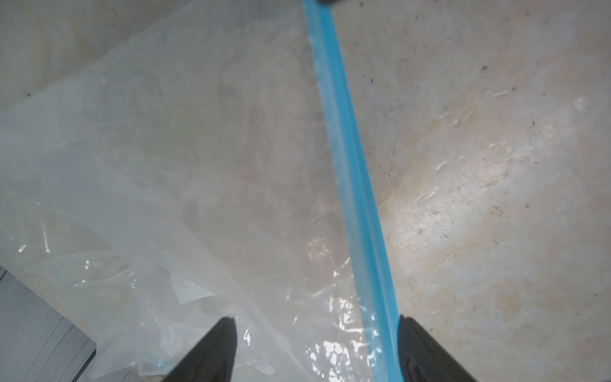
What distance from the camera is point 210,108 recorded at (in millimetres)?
145

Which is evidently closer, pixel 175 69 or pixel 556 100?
pixel 556 100

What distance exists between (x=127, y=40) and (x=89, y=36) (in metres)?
0.033

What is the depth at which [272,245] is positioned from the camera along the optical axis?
0.172 m

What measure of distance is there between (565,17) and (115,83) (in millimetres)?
244

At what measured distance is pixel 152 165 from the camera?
179 mm

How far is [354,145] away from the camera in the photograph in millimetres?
126

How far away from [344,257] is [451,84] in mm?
111

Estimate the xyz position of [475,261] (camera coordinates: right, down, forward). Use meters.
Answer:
(0.101, 0.039, 0.129)

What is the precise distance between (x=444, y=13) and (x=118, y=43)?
187 millimetres

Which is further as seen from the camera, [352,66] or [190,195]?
[190,195]

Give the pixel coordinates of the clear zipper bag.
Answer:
[157, 183]

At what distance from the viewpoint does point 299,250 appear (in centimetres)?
16.6

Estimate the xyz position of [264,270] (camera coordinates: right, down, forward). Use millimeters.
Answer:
(-34, 63, 184)

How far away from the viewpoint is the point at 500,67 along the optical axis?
3.77 inches

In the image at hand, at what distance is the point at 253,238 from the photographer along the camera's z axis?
0.574 ft

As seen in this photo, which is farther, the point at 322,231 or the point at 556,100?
the point at 322,231

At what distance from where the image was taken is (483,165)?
11.0 centimetres
